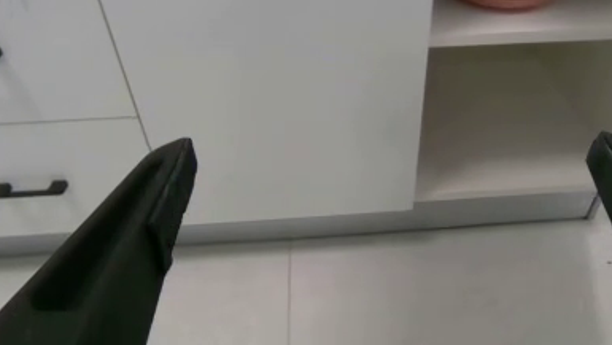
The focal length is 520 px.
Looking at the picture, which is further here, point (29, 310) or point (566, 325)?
point (566, 325)

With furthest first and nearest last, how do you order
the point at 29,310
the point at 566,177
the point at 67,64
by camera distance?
1. the point at 566,177
2. the point at 67,64
3. the point at 29,310

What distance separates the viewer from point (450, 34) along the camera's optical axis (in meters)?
0.67

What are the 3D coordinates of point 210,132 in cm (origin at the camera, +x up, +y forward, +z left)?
(5.3, 72.9, 12.7)

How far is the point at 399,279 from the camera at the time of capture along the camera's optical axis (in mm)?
851

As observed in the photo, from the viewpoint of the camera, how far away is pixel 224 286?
2.851ft

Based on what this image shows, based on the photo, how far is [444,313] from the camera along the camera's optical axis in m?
0.80

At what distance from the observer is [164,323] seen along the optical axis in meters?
0.82

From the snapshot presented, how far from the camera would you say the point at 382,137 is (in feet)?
2.39

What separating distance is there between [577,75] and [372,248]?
508mm

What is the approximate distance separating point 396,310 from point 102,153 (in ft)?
1.62

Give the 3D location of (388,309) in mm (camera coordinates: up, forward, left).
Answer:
(-219, 815, -134)

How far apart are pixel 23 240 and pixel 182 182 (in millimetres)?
922

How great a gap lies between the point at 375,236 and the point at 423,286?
127mm

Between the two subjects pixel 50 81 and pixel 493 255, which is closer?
pixel 50 81

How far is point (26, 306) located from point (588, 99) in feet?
3.30

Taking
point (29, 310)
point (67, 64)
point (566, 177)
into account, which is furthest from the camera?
point (566, 177)

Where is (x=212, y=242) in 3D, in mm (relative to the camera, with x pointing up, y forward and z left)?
(-124, 932, 160)

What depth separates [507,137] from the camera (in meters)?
0.92

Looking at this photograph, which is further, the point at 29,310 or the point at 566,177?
the point at 566,177

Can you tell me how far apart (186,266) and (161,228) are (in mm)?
822

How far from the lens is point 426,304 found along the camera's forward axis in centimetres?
81.4

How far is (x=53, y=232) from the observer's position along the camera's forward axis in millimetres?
855
